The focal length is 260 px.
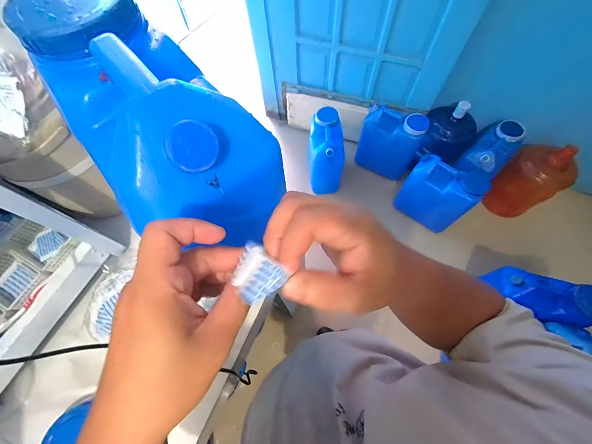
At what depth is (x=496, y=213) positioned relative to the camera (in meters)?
1.509

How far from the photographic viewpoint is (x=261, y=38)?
4.637 ft

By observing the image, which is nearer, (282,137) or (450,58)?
(450,58)

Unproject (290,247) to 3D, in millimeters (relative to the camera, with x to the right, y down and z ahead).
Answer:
(-4, 17, 172)

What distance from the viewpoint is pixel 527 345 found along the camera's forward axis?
0.805 feet

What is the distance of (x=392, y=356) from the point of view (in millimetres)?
389

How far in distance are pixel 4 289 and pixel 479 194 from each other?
1.503m

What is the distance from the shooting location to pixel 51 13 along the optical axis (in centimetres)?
25.3

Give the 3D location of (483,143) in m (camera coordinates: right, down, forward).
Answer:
(0.938, -0.393, 1.292)

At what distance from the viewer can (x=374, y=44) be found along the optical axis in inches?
47.42

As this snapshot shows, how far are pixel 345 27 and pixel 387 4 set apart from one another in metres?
0.196

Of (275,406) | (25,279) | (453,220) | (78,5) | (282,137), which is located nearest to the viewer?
(78,5)

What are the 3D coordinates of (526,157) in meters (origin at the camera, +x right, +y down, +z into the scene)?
(1.060, -0.295, 1.186)

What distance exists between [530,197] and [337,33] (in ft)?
4.124

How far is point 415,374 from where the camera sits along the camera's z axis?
277 millimetres

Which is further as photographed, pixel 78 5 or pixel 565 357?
pixel 78 5

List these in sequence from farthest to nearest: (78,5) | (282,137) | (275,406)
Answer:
(282,137) → (275,406) → (78,5)

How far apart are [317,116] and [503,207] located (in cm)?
117.0

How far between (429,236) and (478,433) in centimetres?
164.7

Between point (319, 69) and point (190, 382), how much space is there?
1560 millimetres

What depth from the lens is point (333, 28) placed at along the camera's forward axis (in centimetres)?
120.8

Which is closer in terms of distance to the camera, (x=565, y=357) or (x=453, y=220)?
(x=565, y=357)

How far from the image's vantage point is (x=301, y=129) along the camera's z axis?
1813mm
